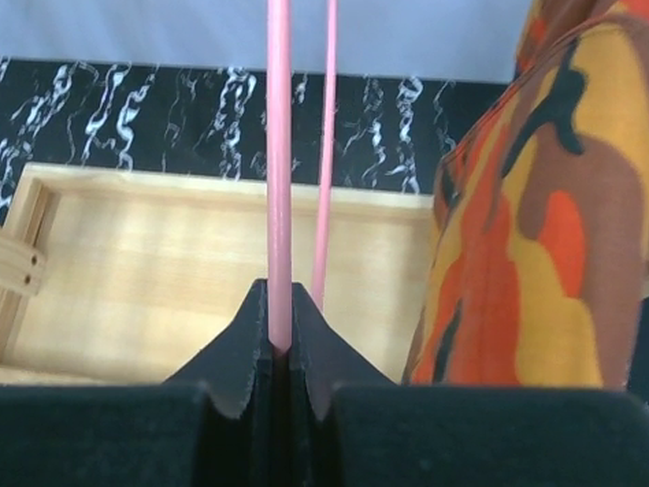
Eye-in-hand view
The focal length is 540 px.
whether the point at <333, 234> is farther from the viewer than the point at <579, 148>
yes
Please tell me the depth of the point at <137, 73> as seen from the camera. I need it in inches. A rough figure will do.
approx. 27 inches
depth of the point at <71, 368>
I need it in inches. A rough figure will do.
approx. 21 inches
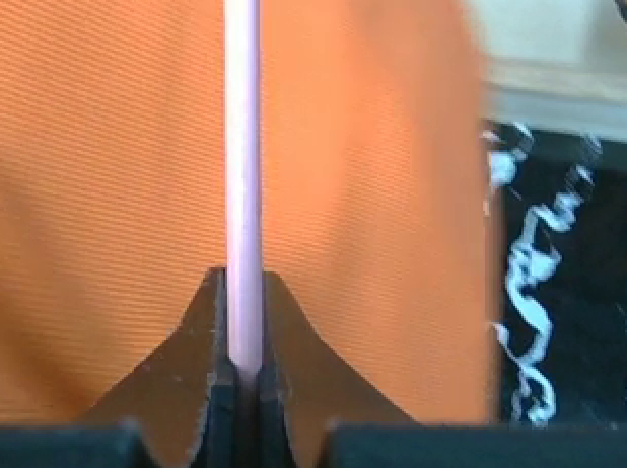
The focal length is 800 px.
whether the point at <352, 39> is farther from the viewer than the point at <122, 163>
yes
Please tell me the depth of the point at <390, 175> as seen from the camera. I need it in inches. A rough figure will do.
approx. 8 inches
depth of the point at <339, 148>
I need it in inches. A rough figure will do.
approx. 7 inches
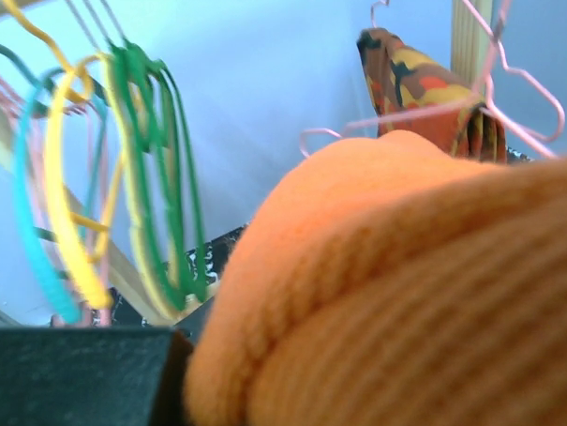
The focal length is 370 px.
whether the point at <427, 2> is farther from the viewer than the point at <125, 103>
yes
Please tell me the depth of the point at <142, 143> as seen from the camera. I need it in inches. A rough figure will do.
approx. 13 inches
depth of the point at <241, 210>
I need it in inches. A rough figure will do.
approx. 33 inches
